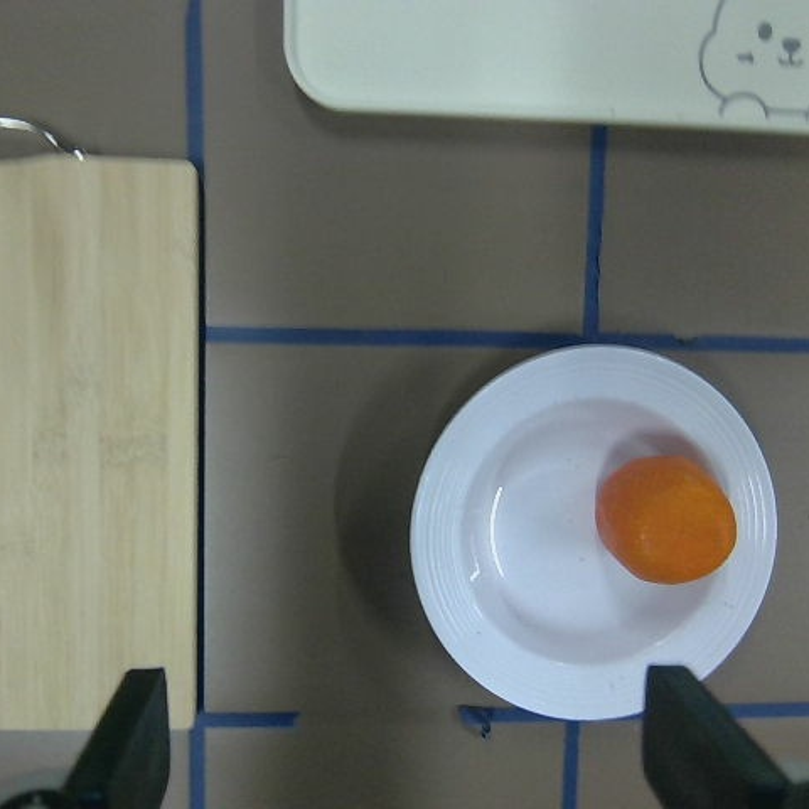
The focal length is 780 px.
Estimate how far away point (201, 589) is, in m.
0.479
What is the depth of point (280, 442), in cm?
47.7
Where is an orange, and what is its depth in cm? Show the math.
Pixel: (664, 518)
Edge pixels: (666, 457), (666, 582)
Size in pixels = 582 − 457 = 125 px
Physical size ≈ 7.1 cm
Depth = focal length × physical size / size in pixels = 780 × 7.1 / 125 = 44.3 cm
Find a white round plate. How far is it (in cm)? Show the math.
Pixel: (526, 597)
Edge pixels: (430, 618), (755, 443)
Size in pixels = √((755 − 430)² + (618 − 443)²) = 369 px
Physical size ≈ 22.1 cm
Depth = focal length × physical size / size in pixels = 780 × 22.1 / 369 = 46.7 cm
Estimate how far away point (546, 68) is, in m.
0.465
